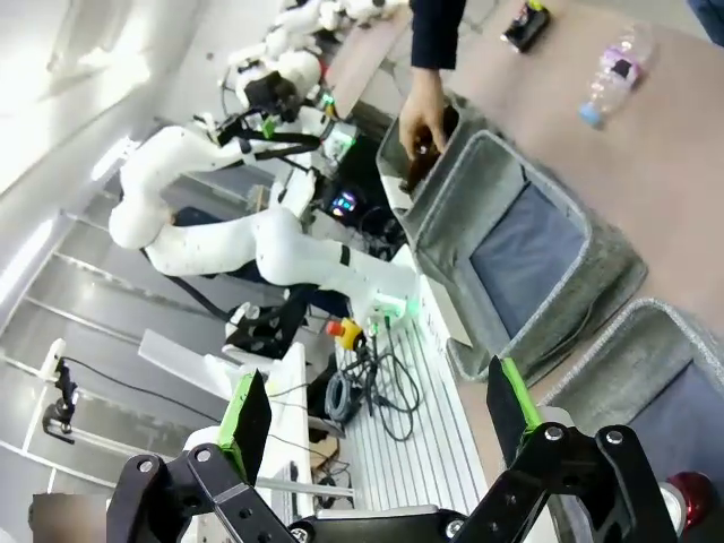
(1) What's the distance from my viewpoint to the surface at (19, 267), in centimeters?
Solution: 243.6 centimeters.
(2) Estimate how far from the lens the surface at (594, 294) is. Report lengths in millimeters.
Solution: 367 millimeters.
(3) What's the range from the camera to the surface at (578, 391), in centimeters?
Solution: 33.5 centimeters.
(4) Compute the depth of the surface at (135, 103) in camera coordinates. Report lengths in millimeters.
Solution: 3836 millimeters.
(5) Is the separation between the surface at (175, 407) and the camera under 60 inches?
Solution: No.
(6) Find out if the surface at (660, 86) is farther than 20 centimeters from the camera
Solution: Yes.
